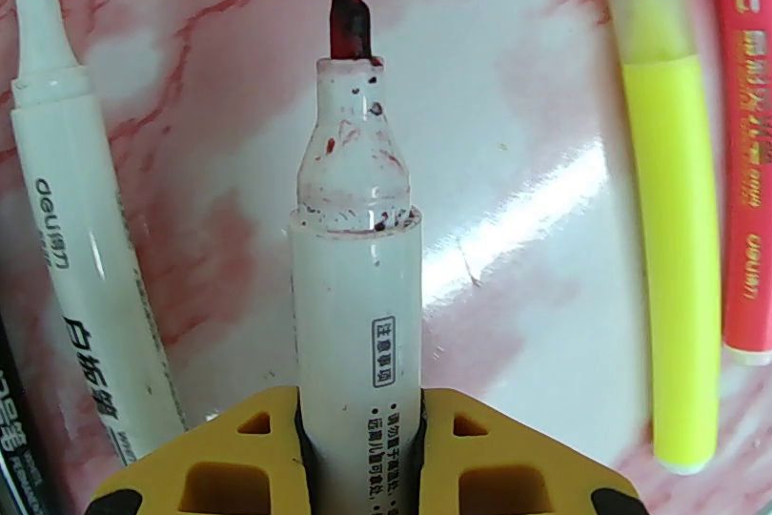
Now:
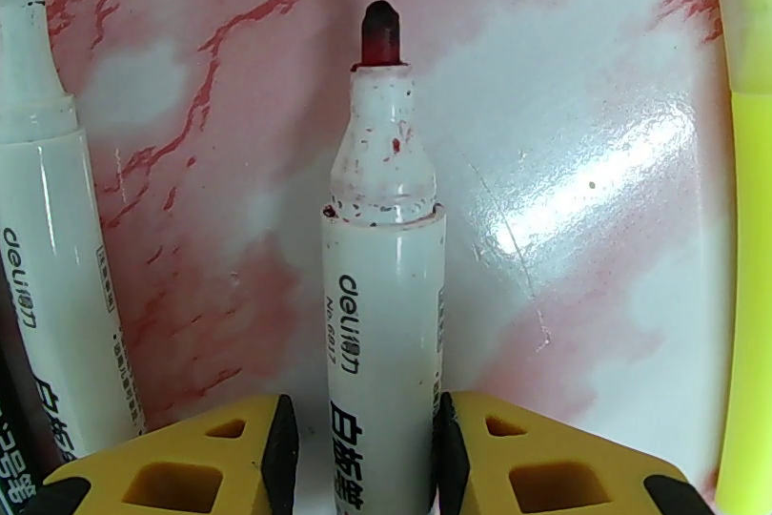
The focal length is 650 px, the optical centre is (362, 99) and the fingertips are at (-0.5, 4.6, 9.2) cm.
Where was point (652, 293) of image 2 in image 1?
[566, 243]
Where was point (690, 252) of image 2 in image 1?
[597, 207]
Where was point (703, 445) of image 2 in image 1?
[635, 395]
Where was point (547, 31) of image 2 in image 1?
[458, 18]
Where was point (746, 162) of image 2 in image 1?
[640, 124]
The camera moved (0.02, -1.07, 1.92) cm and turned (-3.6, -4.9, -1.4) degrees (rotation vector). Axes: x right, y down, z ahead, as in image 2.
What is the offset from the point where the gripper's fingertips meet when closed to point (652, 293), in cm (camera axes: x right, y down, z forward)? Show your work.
In image 1: (566, 243)
Lens distortion: too large to triangulate
Depth by eye ≈ 9.5 cm
Right of the camera ≈ 4.8 cm
Down from the camera ≈ 3.2 cm
Offset = (right, down, depth) - fingertips = (4.8, 3.2, 9.5) - (-0.5, 4.6, 9.2) = (5.3, -1.4, 0.3) cm
Would closing now pinch that exact spot? no
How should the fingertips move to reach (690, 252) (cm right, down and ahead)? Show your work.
In image 1: (597, 207)
Lens distortion: too large to triangulate
Depth by eye ≈ 9.5 cm
Right of the camera ≈ 5.4 cm
Down from the camera ≈ 2.5 cm
Offset = (right, down, depth) - fingertips = (5.4, 2.5, 9.5) - (-0.5, 4.6, 9.2) = (5.9, -2.1, 0.3) cm
Would closing now pinch that exact spot? no
